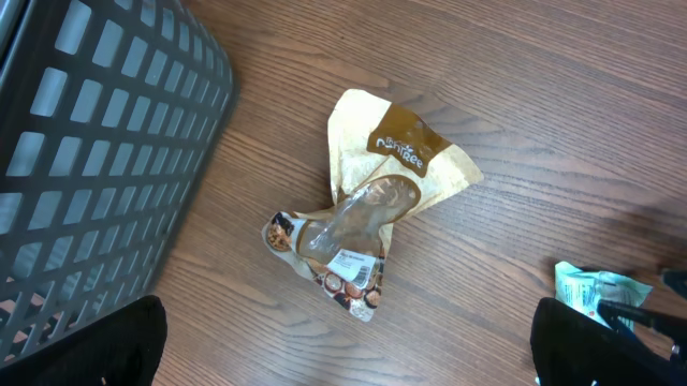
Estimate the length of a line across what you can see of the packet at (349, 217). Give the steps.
Real size ≈ 19.2 cm
Edges: (304, 277), (423, 122)
Size in pixels = sqrt((423 - 304)^2 + (277 - 122)^2) = 195 px
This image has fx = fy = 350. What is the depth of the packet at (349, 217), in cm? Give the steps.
Depth = focal length * real size / size in pixels = 350 * 19.2 / 195 = 34.5 cm
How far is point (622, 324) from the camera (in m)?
0.296
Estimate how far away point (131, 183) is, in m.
0.300
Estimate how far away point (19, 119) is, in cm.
18.4
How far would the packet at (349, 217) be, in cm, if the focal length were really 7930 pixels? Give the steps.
Depth = focal length * real size / size in pixels = 7930 * 19.2 / 195 = 780.8 cm
